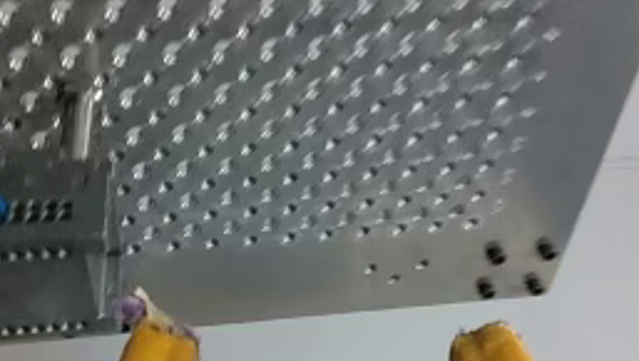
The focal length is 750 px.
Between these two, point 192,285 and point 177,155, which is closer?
point 177,155

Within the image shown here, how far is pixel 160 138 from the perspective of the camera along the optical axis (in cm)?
33.8

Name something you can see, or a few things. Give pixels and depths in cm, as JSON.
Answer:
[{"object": "holder", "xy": [33, 275], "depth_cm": 19.9}]

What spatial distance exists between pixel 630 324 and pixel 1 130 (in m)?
0.63

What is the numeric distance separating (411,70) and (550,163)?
0.10 meters

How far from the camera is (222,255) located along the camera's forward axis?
39.3 cm

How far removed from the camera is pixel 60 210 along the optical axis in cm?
20.1

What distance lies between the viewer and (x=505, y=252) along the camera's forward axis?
1.400ft

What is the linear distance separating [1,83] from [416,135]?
0.19 meters

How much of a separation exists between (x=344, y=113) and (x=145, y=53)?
0.09 m

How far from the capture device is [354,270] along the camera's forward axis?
417 millimetres

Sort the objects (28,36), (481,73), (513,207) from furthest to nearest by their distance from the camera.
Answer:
(513,207) → (481,73) → (28,36)

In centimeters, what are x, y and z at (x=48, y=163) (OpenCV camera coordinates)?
(-7.6, -0.5, 21.2)

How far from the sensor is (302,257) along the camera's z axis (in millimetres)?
404

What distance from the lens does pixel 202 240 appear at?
38.3cm

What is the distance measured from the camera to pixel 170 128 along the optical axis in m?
0.34

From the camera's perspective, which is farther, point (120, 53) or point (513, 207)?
point (513, 207)

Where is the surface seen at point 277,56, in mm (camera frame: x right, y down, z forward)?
(-18, -52, 321)
